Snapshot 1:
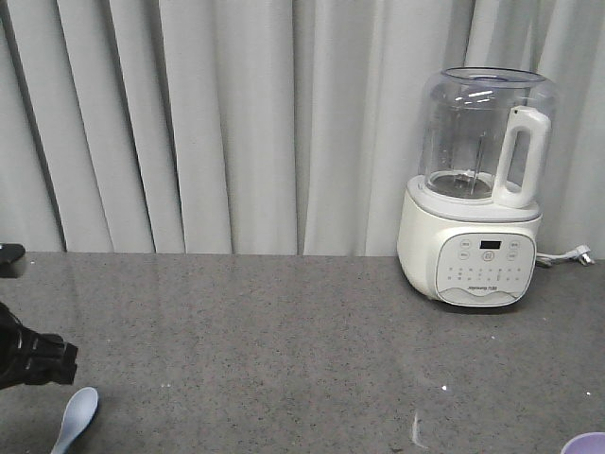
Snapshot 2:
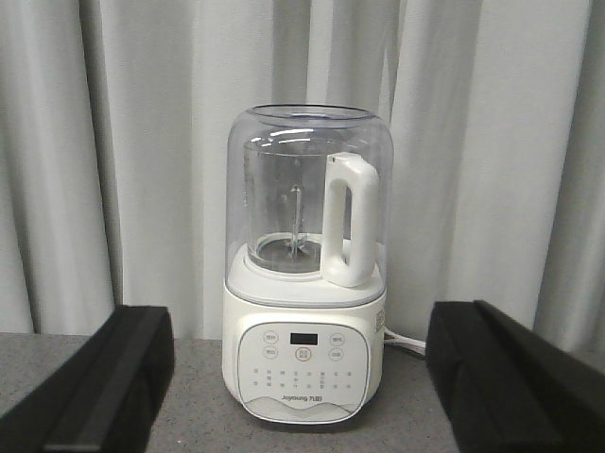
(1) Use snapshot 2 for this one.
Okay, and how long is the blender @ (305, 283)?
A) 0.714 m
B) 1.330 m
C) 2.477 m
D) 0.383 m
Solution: D) 0.383 m
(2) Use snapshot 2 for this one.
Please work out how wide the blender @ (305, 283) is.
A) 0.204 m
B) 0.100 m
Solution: A) 0.204 m
